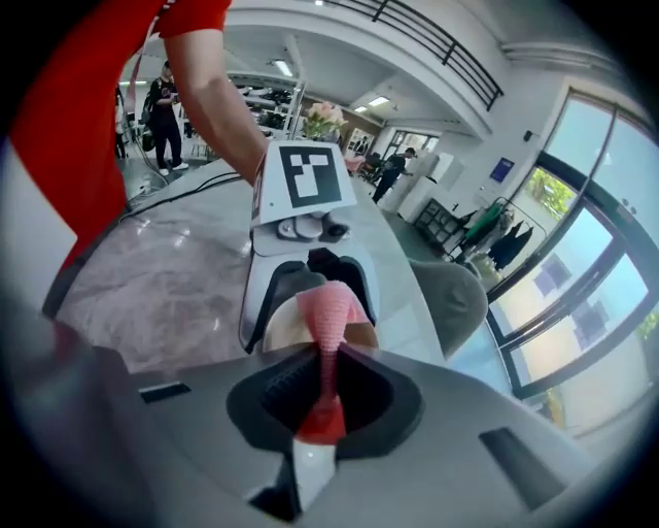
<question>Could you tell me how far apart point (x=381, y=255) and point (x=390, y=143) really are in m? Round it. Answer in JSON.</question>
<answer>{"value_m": 6.90}</answer>
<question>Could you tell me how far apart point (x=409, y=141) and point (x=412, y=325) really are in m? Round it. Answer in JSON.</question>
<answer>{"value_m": 6.30}</answer>
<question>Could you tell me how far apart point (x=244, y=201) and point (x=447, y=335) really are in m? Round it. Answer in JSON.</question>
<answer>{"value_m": 0.77}</answer>
